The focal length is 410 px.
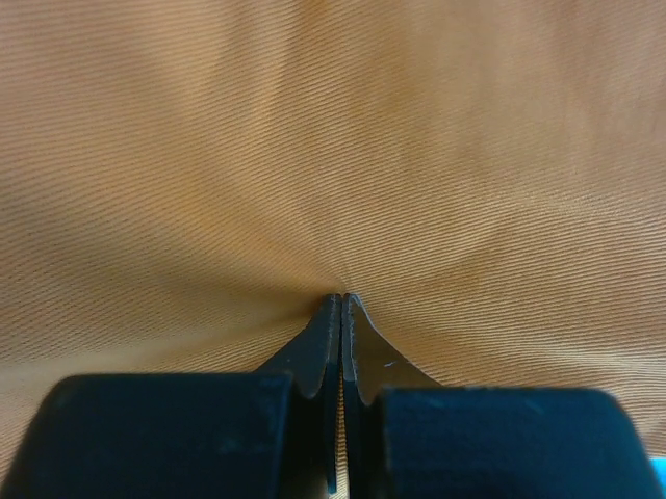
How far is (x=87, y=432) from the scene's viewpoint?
32 millimetres

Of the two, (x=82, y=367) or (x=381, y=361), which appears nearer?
(x=381, y=361)

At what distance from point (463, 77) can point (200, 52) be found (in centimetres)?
7.8

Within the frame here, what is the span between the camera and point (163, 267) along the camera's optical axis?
0.122 m

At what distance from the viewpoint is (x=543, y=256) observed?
5.31 inches

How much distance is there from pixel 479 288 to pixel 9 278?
0.141m

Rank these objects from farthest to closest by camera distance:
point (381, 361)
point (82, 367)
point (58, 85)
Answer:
point (82, 367)
point (58, 85)
point (381, 361)

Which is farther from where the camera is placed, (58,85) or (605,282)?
(605,282)

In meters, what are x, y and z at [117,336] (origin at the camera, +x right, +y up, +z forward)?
(-0.071, -0.028, 0.129)

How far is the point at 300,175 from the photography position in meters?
0.126

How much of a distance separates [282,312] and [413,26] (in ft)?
0.319

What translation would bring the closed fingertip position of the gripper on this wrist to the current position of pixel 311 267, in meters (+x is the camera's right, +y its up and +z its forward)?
(-0.010, 0.013, -0.017)

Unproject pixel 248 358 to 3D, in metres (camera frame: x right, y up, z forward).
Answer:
(-0.031, -0.037, 0.138)

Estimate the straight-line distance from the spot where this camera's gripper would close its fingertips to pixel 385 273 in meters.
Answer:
0.023

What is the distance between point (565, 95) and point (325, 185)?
0.080m

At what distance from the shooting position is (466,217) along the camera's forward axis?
0.432ft

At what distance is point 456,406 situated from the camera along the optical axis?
32 mm

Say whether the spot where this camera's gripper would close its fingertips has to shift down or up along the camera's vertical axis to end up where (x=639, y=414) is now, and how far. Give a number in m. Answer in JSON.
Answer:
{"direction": "down", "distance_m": 0.039}

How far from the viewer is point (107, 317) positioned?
0.125 meters

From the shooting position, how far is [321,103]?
0.397 ft

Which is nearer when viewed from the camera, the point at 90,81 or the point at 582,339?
the point at 90,81

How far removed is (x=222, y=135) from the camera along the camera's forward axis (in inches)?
4.72

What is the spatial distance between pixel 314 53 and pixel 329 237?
0.055 m

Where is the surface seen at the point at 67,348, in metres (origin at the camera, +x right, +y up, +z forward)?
(-0.084, -0.031, 0.124)

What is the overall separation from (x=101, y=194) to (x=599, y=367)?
171mm

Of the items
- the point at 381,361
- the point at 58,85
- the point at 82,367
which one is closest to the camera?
the point at 381,361

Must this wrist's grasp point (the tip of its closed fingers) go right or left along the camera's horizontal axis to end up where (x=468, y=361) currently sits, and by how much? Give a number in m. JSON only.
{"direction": "right", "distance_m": 0.045}
